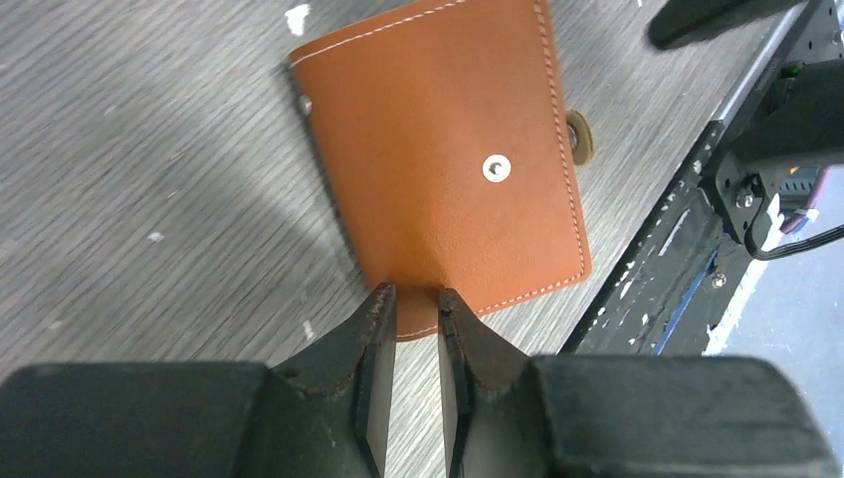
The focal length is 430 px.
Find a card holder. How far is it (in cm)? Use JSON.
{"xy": [429, 82], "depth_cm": 12.3}
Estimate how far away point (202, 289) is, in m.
0.136
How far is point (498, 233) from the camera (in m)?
0.142
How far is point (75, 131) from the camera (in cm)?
11.6
